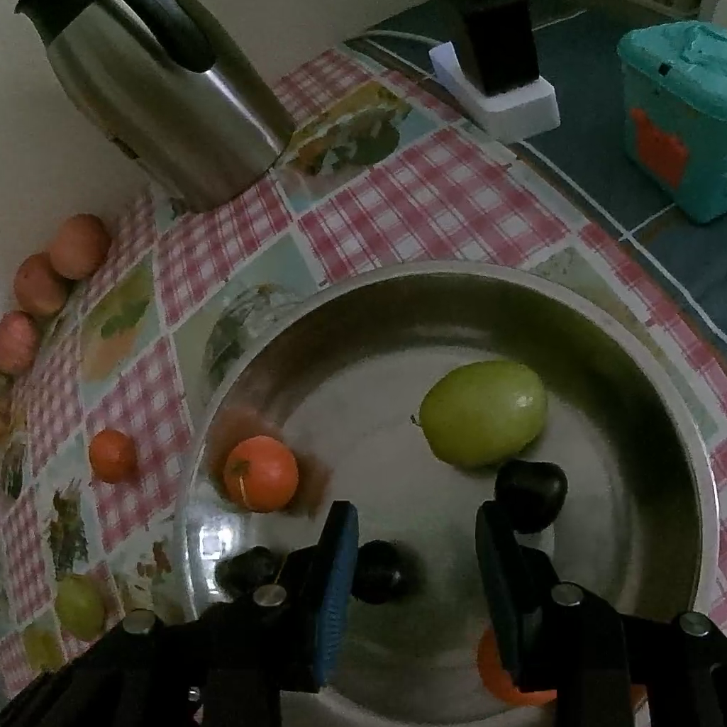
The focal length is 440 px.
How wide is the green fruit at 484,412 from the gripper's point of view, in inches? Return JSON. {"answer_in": 1.9}
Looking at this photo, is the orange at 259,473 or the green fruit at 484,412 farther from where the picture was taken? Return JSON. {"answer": "orange"}
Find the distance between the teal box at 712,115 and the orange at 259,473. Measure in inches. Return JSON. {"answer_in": 9.8}
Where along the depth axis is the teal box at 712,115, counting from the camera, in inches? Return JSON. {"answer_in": 4.5}
